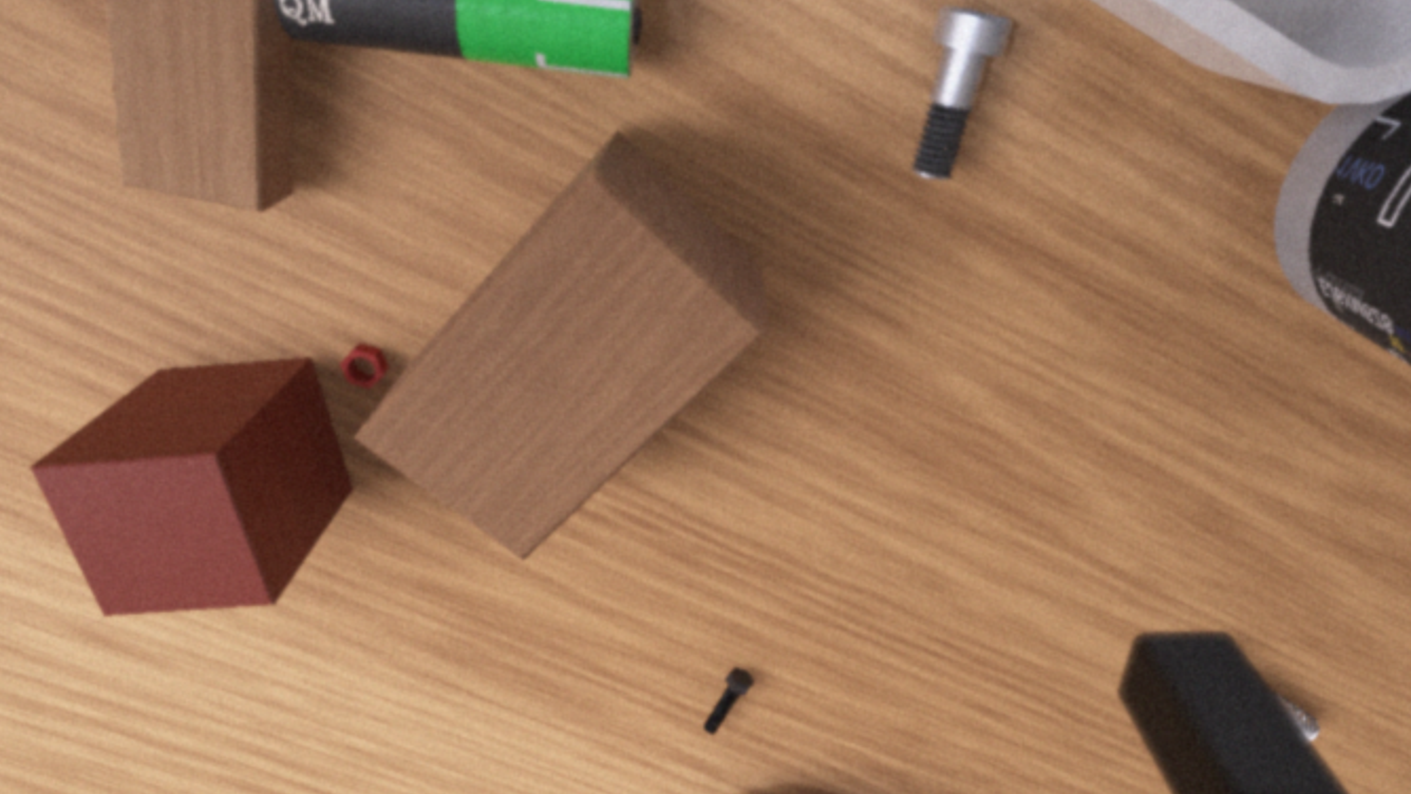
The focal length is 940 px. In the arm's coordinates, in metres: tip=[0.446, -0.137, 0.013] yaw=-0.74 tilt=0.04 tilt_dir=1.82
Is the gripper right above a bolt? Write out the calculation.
Bolt: at (955, 85)
Spot straight below the gripper: (644, 287)
Error right in the image ≈ 0.064 m
Error up in the image ≈ 0.035 m
Image right, in the arm's axes = (cos(yaw), sin(yaw)) = (cos(-0.74), sin(-0.74)) = (0.738, -0.674)
Image up, in the arm's axes = (-sin(yaw), cos(yaw)) = (0.674, 0.738)
Move = error right × image right + error up × image up = 0.064 × (0.738, -0.674) + 0.035 × (0.674, 0.738) = (0.071, -0.017) m
Target = tip + move = (0.446, -0.137) + (0.071, -0.017) = (0.517, -0.154) m
Distance to move = √(0.071² + (-0.017)²) = 0.073 m
Lined up (within 0.02 m)? 0.073 ≥ 0.02, so no
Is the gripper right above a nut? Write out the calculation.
Nut: at (355, 372)
Spot straight below the gripper: (644, 287)
Error right in the image ≈ -0.078 m
Error up in the image ≈ -0.039 m
Image right, in the arm's axes = (cos(yaw), sin(yaw)) = (cos(-0.74), sin(-0.74)) = (0.738, -0.674)
Image up, in the arm's axes = (-sin(yaw), cos(yaw)) = (0.674, 0.738)
Move = error right × image right + error up × image up = -0.078 × (0.738, -0.674) + (-0.039) × (0.674, 0.738) = (-0.084, 0.024) m
Target = tip + move = (0.446, -0.137) + (-0.084, 0.024) = (0.362, -0.113) m
Distance to move = √((-0.084)² + 0.024²) = 0.087 m
Lined up (within 0.02 m)? 0.087 ≥ 0.02, so no
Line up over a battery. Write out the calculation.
Battery: at (457, 3)
Spot straight below the gripper: (644, 287)
Error right in the image ≈ -0.038 m
Error up in the image ≈ 0.049 m
Image right, in the arm's axes = (cos(yaw), sin(yaw)) = (cos(-0.74), sin(-0.74)) = (0.738, -0.674)
Image up, in the arm's axes = (-sin(yaw), cos(yaw)) = (0.674, 0.738)
Move = error right × image right + error up × image up = -0.038 × (0.738, -0.674) + 0.049 × (0.674, 0.738) = (0.005, 0.062) m
Target = tip + move = (0.446, -0.137) + (0.005, 0.062) = (0.451, -0.075) m
Distance to move = √(0.005² + 0.062²) = 0.062 m
Lined up already (within 0.02 m)? 0.062 ≥ 0.02, so no
